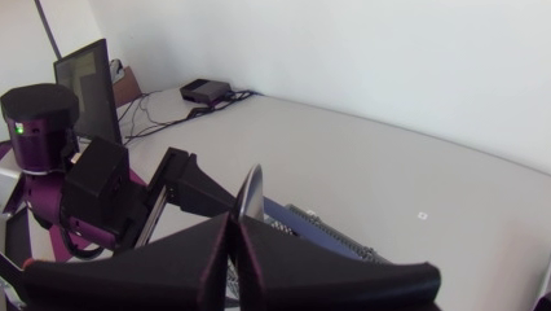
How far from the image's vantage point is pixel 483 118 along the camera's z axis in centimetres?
47.7

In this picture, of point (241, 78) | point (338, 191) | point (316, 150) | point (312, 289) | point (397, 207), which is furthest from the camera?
point (241, 78)

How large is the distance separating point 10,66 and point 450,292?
4.094 feet

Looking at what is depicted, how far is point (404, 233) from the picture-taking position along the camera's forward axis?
41.3cm

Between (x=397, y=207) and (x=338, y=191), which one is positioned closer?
(x=397, y=207)

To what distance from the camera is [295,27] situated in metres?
0.622

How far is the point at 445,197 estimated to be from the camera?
0.444m

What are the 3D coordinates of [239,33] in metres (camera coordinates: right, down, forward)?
(-0.086, -0.313, 0.705)

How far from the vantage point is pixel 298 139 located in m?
0.632

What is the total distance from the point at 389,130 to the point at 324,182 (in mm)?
204

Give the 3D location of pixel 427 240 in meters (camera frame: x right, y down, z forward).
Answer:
(0.233, 0.128, 0.391)

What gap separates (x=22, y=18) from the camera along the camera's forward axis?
2.049ft

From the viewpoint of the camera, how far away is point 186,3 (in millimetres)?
726

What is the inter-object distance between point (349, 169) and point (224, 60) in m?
0.460

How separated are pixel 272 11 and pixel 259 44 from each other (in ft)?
0.320

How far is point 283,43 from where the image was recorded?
0.660m

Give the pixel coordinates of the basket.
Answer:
[320,226]

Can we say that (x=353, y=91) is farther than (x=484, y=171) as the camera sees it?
Yes

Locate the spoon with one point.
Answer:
(248, 189)
